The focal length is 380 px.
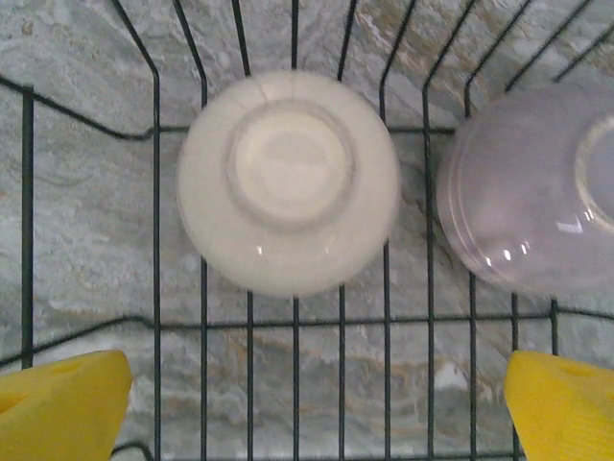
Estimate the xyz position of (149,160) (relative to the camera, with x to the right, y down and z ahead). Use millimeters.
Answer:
(-99, -43, 229)

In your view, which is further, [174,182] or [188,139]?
[174,182]

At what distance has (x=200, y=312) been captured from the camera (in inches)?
9.05

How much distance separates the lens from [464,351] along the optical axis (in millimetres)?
240

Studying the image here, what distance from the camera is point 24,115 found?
225mm

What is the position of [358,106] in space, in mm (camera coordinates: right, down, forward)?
(21, -56, 169)

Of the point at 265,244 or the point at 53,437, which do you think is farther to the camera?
the point at 265,244

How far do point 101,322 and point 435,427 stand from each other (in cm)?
21.8

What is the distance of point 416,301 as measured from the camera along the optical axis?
0.782ft

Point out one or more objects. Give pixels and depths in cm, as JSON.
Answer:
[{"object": "upturned cream bowl", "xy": [288, 182], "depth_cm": 14.8}]

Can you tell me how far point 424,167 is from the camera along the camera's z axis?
24.0 cm

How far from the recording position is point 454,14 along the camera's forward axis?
0.243 metres

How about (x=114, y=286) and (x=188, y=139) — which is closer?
(x=188, y=139)

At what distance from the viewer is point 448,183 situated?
0.199 m

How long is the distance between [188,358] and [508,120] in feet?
0.723

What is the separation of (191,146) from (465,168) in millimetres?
132

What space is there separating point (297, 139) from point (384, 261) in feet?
0.385

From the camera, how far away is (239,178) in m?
0.147
